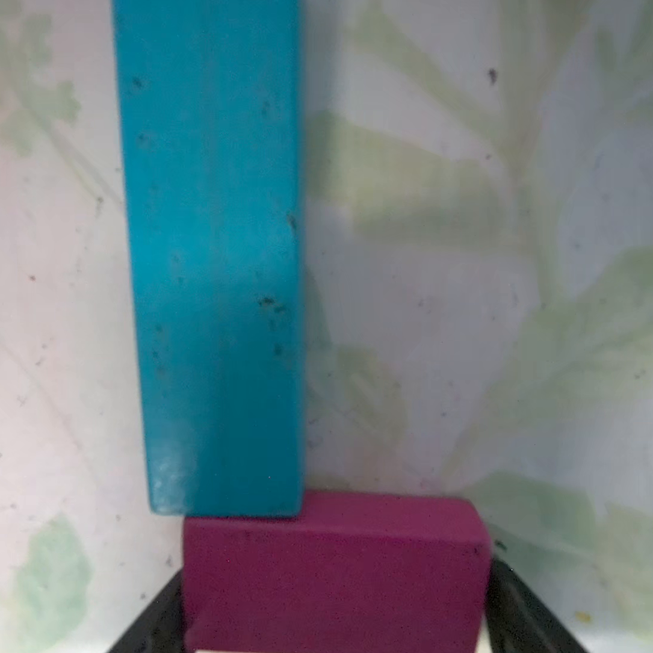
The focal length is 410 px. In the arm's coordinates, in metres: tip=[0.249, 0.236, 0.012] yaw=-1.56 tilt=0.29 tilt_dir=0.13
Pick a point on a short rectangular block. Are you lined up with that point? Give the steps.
Short rectangular block: pixel (331, 585)
Going straight down, the gripper lands at: (330, 577)
Offset right in the image ≈ 0.001 m
Offset up in the image ≈ 0.011 m
Image right, in the arm's axes = (cos(yaw), sin(yaw)) = (cos(-1.56), sin(-1.56)) = (0.011, -1.000)
Image up, in the arm's axes = (-sin(yaw), cos(yaw)) = (1.000, 0.011)
Move = offset right * image right + offset up * image up = 0.001 * (0.011, -1.000) + 0.011 * (1.000, 0.011) = (0.011, -0.001) m
Goal = tip + move = (0.249, 0.236) + (0.011, -0.001) = (0.260, 0.235) m
Length of the move = sqrt(0.011^2 + (-0.001)^2) = 0.011 m
Lined up (within 0.02 m)? 0.011 < 0.02, so yes
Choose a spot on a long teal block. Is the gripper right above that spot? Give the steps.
Long teal block: pixel (215, 242)
Going straight down, the gripper lands at: (330, 577)
Offset right in the image ≈ -0.019 m
Offset up in the image ≈ 0.070 m
Image right, in the arm's axes = (cos(yaw), sin(yaw)) = (cos(-1.56), sin(-1.56)) = (0.011, -1.000)
Image up, in the arm's axes = (-sin(yaw), cos(yaw)) = (1.000, 0.011)
Move = offset right * image right + offset up * image up = -0.019 * (0.011, -1.000) + 0.070 * (1.000, 0.011) = (0.070, 0.020) m
Goal = tip + move = (0.249, 0.236) + (0.070, 0.020) = (0.319, 0.256) m
Length of the move = sqrt(0.070^2 + 0.020^2) = 0.073 m
Lined up (within 0.02 m)? 0.073 >= 0.02, so no
